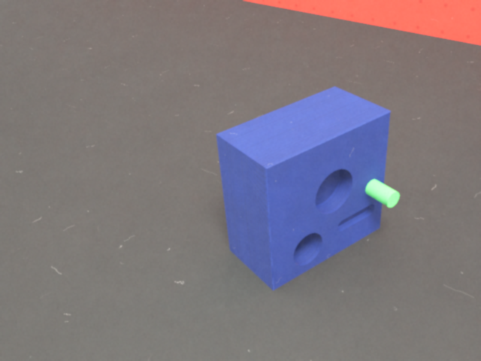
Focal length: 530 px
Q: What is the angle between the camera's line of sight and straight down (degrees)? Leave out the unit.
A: 56
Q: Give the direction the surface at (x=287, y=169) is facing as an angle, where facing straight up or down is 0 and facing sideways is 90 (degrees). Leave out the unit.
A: 90
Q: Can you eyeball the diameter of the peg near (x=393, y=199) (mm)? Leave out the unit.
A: 10
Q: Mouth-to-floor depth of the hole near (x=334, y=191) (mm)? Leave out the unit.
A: 11
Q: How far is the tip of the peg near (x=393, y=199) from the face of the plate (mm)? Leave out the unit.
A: 17
